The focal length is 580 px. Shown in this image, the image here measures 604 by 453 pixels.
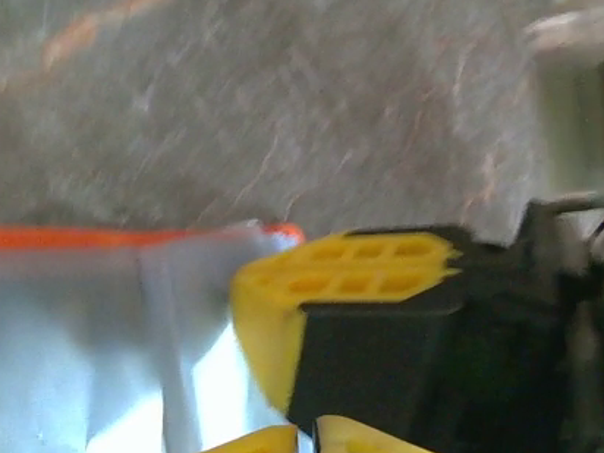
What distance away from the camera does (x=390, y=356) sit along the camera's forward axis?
0.13 metres

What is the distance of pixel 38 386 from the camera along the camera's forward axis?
12.2cm

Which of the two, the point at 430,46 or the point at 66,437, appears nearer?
the point at 66,437

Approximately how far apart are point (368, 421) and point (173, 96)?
11.0 centimetres

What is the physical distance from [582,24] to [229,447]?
0.09m

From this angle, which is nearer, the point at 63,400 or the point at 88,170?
the point at 63,400

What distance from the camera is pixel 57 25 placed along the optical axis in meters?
0.15

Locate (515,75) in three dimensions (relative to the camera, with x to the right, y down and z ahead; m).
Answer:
(0.152, -0.108, 0.412)

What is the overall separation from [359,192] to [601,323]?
12.8 centimetres

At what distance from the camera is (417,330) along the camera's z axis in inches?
5.03

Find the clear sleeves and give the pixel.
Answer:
(59,383)

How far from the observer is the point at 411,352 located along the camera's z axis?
0.425ft

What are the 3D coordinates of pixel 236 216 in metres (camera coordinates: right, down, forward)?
(-0.021, -0.003, 0.189)

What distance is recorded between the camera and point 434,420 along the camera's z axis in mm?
139

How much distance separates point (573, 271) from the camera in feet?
0.47

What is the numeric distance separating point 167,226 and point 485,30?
0.30 metres

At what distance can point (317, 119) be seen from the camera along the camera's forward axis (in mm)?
229

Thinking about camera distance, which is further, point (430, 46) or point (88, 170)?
point (430, 46)
